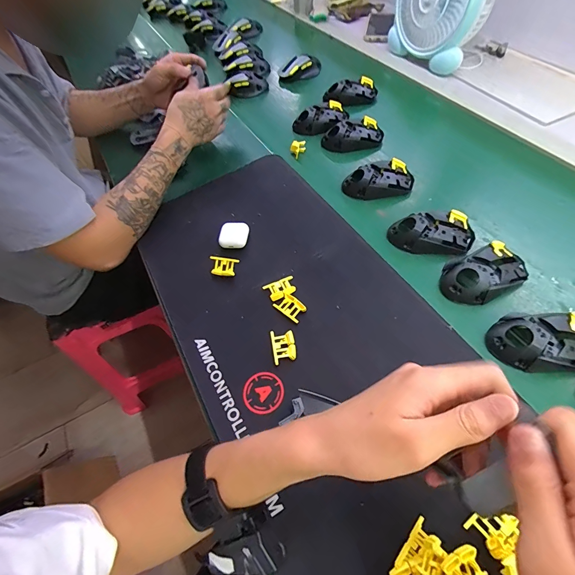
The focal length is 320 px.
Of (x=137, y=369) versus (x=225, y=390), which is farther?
(x=137, y=369)

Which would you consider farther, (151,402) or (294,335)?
(151,402)

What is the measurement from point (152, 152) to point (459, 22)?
69.2 centimetres

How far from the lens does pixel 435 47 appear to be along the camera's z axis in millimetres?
744

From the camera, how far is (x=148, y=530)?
0.273 meters

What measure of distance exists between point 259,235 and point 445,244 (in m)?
0.278

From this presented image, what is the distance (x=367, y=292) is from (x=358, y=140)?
35.4cm

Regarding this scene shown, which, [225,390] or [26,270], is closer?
[225,390]

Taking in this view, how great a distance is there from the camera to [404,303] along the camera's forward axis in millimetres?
416

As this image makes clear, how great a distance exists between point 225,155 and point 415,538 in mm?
692

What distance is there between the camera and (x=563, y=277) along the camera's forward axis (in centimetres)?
43.3

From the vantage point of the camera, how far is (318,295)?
44.0cm

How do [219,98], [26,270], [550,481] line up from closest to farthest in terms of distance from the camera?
[550,481]
[26,270]
[219,98]

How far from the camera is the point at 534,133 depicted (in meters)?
0.630

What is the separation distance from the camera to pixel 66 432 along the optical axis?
1.103 m

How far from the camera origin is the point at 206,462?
0.867 feet

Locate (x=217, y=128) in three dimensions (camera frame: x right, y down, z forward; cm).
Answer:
(-13.6, -30.8, 62.3)

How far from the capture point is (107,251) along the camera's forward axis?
490 mm

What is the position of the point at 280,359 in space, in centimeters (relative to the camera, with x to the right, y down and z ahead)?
(-0.9, 8.8, 39.3)

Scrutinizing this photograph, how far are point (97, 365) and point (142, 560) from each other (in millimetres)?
737

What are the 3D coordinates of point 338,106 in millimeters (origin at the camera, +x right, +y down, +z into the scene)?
(111, -390, 691)

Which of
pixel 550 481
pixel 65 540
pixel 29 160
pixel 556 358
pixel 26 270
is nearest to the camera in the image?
pixel 550 481

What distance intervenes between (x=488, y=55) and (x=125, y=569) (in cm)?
116.8
